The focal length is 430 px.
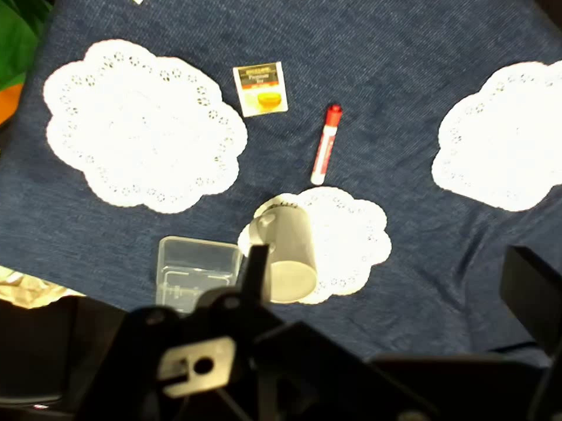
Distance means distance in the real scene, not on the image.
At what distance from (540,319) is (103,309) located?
1135 mm

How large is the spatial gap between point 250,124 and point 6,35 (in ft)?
2.50

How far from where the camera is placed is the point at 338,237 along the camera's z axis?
2.282ft

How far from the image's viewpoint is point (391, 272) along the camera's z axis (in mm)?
764

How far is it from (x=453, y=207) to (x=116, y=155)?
502mm

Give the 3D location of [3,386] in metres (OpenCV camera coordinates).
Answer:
(-0.547, 0.349, 0.879)

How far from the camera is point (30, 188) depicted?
61.4 cm

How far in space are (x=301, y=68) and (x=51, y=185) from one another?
1.246 ft

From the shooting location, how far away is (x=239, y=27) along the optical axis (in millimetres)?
480

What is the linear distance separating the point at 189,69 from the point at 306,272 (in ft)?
0.96

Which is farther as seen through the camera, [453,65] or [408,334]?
[408,334]

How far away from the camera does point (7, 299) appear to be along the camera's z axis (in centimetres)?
94.6

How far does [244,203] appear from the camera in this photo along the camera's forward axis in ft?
2.11

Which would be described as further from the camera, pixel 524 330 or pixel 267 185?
pixel 524 330

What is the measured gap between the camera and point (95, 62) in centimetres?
50.0

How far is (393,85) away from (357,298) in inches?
16.80

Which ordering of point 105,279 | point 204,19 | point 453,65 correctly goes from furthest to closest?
1. point 105,279
2. point 453,65
3. point 204,19

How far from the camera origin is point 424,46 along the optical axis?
0.50 meters

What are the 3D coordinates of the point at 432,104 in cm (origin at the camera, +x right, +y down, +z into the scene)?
(19.7, -13.8, 54.9)

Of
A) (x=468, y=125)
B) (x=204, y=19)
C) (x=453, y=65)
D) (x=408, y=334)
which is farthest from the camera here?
(x=408, y=334)

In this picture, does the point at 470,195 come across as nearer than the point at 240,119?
No

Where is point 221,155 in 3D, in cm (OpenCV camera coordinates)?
(-7.9, -7.4, 58.3)

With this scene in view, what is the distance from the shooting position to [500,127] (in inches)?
22.75
